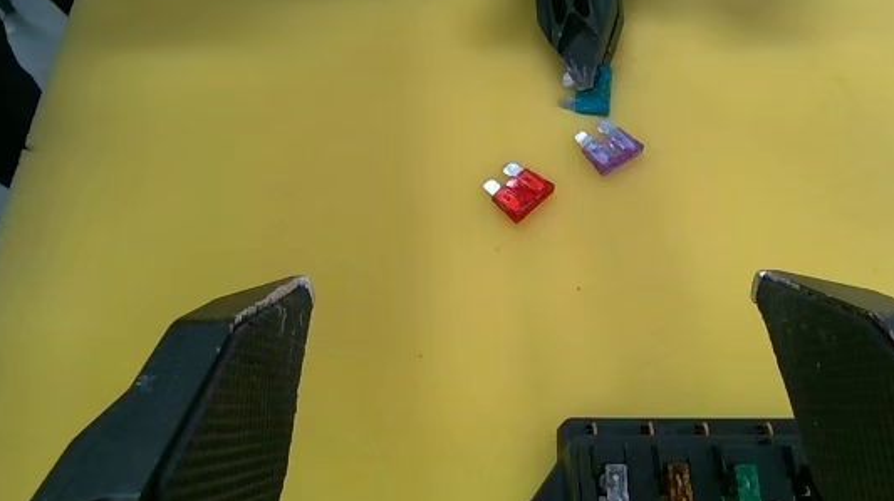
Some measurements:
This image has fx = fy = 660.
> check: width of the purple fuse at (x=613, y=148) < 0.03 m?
Yes.
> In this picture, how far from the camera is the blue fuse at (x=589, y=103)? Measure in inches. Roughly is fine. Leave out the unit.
10
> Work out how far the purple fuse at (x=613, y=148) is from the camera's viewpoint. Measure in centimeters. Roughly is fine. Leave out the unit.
23
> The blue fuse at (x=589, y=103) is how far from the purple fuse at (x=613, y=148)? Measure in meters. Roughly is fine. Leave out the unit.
0.02
